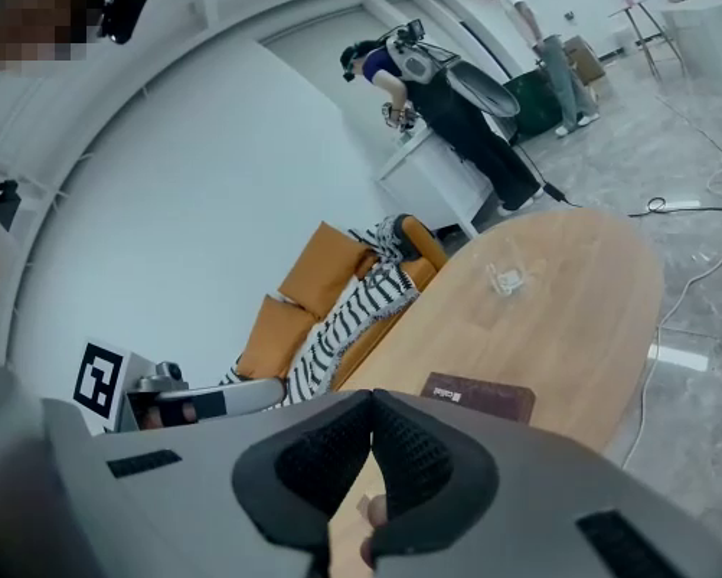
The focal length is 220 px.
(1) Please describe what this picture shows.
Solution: A tilted wide-angle view past dark gripper jaws shows a bright room with a wooden table, an orange sofa against a white wall, and people standing in the background.
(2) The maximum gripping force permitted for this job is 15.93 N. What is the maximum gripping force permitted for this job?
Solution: 15.93 N.
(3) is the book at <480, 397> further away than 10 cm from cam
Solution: Yep
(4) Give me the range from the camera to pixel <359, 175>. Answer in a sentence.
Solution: The depth is 159.2 cm.
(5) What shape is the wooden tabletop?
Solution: The wooden tabletop is elongated with rounded ends.
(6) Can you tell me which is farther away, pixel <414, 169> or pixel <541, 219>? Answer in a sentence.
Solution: Pixel <414, 169> lies farther out.
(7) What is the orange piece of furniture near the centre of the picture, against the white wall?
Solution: A sofa.
